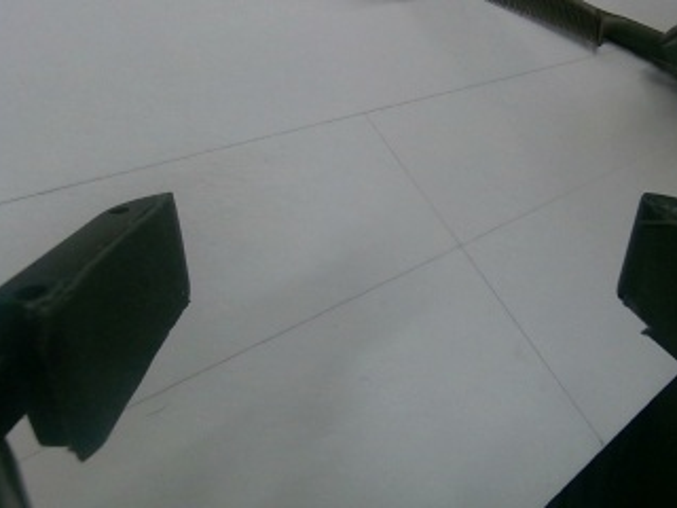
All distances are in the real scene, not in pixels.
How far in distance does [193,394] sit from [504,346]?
5.16 inches

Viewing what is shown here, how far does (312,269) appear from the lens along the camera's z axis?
19.9cm

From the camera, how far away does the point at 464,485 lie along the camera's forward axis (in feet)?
0.552

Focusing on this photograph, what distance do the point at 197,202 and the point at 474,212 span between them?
137 mm

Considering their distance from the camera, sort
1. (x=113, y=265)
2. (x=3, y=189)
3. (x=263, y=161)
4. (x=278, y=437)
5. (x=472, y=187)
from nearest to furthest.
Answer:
(x=113, y=265)
(x=278, y=437)
(x=3, y=189)
(x=263, y=161)
(x=472, y=187)

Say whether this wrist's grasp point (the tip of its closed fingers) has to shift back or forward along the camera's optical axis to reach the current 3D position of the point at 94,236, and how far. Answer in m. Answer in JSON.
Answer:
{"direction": "back", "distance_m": 0.035}

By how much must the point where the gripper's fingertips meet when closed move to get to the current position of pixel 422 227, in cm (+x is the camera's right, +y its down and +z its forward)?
(2.8, -0.8, 11.7)

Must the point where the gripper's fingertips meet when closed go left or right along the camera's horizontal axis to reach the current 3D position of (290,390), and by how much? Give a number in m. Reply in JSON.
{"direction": "left", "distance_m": 0.031}

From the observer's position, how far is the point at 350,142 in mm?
241

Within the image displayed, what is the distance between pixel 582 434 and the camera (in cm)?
18.9

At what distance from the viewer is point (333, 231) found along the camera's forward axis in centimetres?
21.2

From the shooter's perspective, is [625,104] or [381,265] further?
[625,104]

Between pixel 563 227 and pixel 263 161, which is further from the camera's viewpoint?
pixel 563 227

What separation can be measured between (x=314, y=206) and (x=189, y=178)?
5.6 cm

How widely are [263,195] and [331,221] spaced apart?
0.033 m

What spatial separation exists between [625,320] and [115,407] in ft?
0.782

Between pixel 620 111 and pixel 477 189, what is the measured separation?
0.543 ft

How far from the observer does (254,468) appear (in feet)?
0.514

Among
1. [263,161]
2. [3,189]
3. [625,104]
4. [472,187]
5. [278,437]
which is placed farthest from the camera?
[625,104]

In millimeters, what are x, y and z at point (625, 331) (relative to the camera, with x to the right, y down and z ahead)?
(146, 39, 222)

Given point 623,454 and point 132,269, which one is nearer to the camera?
point 132,269

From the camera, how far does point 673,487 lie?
0.595 feet

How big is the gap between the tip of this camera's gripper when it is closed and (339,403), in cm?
9.1

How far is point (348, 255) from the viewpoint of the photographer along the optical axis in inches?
8.15

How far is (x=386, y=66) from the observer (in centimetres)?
27.9

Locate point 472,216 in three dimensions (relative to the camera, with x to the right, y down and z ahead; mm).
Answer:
(70, -19, 236)

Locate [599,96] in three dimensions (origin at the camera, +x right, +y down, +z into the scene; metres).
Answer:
(0.192, -0.116, 0.321)
